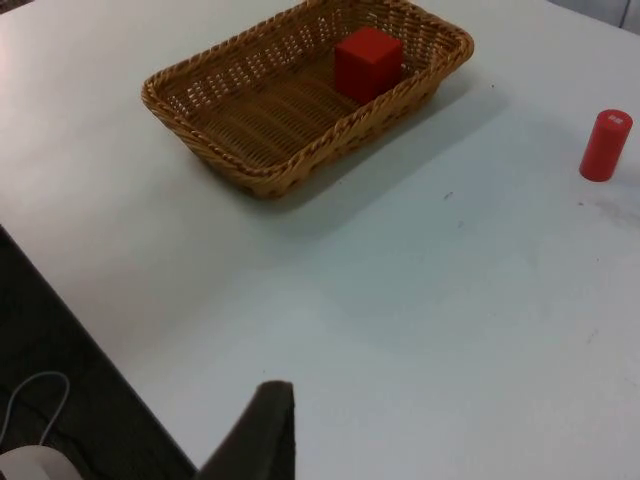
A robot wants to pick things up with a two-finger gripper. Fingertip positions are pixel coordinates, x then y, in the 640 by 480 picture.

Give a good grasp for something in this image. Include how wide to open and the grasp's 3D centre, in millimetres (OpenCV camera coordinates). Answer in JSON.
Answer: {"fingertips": [[574, 140], [634, 155]], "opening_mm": 50, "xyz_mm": [248, -96, 535]}

